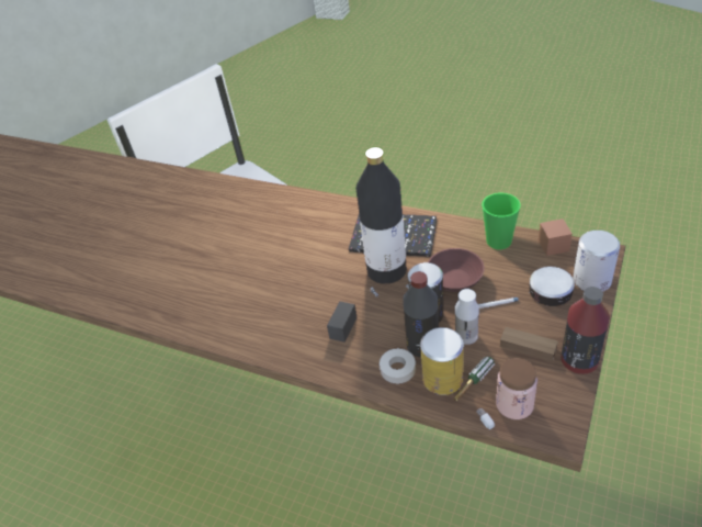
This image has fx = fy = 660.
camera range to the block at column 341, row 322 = 1.31 meters
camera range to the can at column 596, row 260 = 1.29 meters
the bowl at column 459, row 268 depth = 1.44 meters
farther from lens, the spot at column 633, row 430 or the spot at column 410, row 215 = the spot at column 633, row 430
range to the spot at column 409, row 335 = 1.25 meters
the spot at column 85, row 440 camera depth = 2.22 meters
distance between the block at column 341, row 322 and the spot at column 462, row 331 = 0.23 meters
